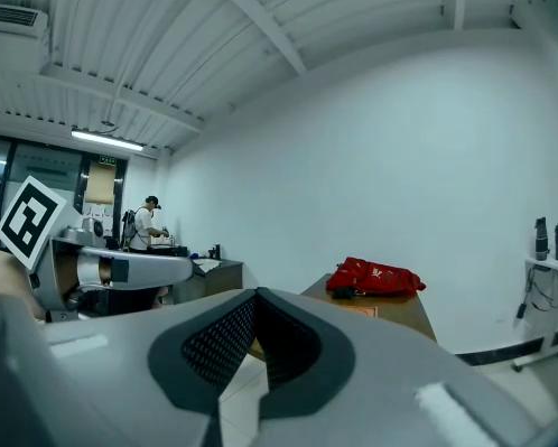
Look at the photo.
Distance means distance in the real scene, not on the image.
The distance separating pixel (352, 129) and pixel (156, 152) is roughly 3.84 meters.
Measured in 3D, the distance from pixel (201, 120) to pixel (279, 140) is 1.68 meters.
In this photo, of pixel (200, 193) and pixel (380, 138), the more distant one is pixel (200, 193).
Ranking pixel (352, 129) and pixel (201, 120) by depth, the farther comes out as pixel (201, 120).
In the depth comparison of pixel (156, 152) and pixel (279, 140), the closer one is pixel (279, 140).
